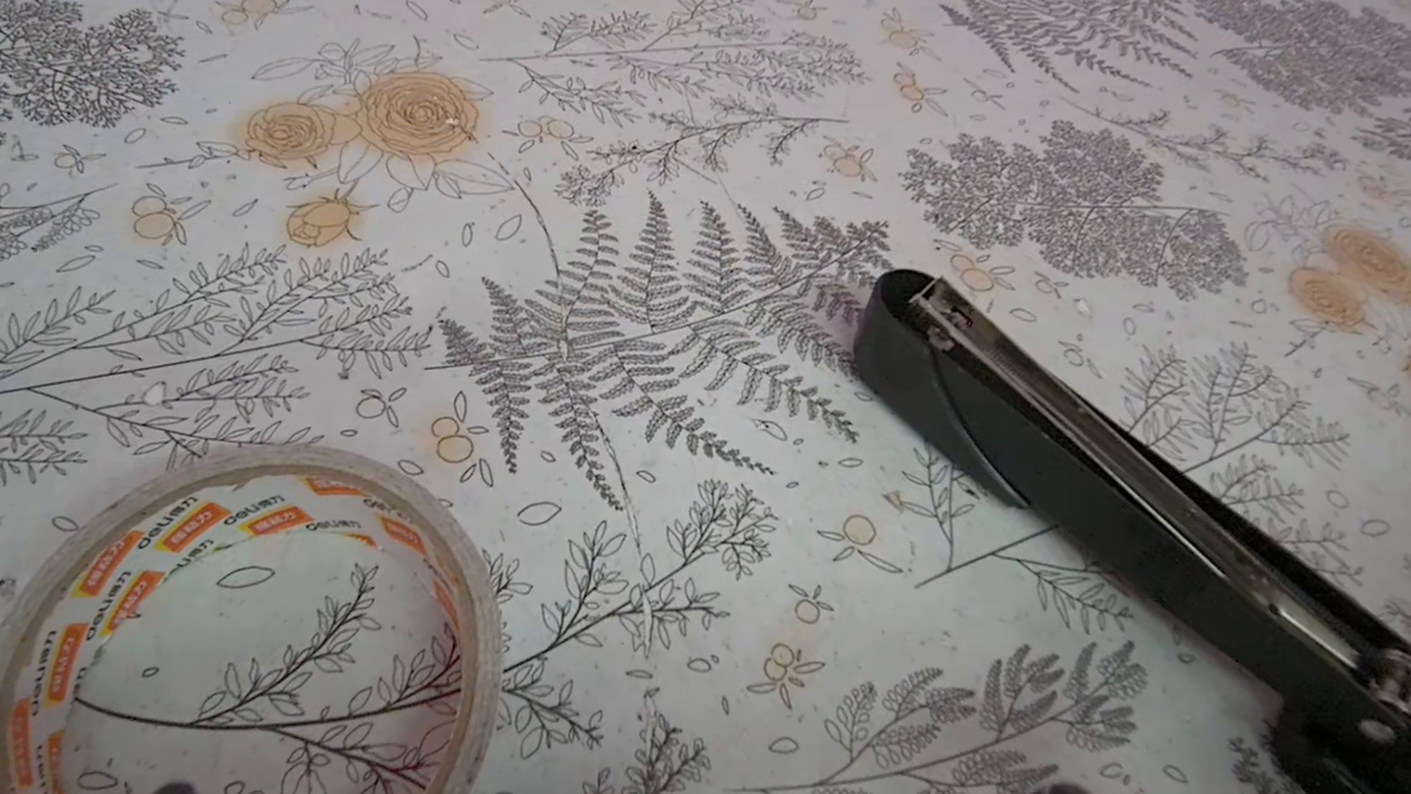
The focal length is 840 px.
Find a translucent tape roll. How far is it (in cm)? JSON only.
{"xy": [254, 638], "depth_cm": 18.1}
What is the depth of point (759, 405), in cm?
23.9
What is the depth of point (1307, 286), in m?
0.312
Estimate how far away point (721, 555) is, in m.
0.210
